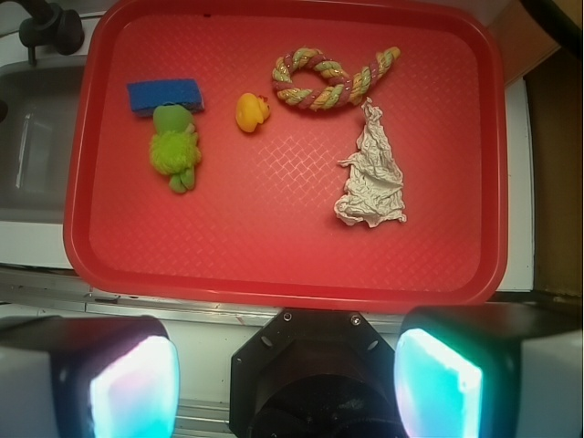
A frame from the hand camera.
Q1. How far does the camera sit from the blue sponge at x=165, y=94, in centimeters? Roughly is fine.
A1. 28cm

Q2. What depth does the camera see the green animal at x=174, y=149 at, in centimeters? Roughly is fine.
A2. 26cm

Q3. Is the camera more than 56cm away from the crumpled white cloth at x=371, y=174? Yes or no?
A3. No

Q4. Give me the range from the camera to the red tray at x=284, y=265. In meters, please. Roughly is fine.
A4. 0.28m

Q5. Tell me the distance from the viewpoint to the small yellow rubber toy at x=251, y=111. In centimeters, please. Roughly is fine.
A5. 27cm

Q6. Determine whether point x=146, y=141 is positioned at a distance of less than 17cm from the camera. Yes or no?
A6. No

